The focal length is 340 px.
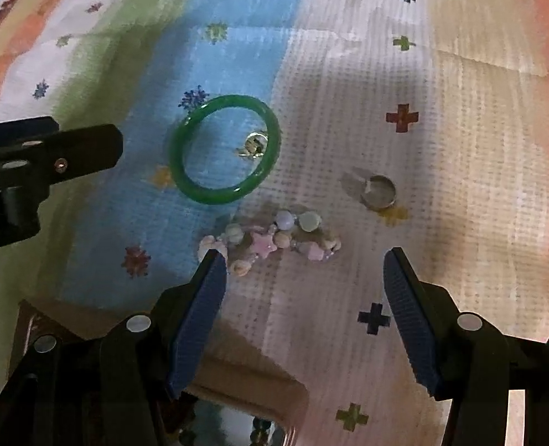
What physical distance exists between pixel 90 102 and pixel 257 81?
14.5 cm

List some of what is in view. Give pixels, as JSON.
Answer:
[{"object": "open box", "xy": [255, 389]}, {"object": "metal ring", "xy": [378, 191]}, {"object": "pastel bead-and-shell bracelet", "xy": [273, 238]}]

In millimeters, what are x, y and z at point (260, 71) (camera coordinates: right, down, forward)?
(-11, -101, 213)

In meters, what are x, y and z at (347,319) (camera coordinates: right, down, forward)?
(0.036, 0.049, 0.165)

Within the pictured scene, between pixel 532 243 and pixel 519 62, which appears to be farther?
pixel 519 62

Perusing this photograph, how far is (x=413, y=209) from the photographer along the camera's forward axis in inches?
6.72

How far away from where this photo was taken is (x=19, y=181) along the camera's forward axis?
0.070m

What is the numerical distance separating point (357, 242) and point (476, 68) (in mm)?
144

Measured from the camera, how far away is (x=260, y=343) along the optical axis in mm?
173

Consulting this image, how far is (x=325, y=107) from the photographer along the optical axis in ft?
0.643

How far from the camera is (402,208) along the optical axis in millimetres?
172

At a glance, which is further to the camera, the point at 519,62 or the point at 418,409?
the point at 519,62

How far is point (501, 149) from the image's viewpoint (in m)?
0.167

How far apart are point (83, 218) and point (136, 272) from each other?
6.0 cm

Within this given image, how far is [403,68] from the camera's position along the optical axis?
19.0cm

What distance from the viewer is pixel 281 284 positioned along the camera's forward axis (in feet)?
0.581

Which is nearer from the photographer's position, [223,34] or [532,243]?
[532,243]

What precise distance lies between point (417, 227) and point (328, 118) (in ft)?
0.272
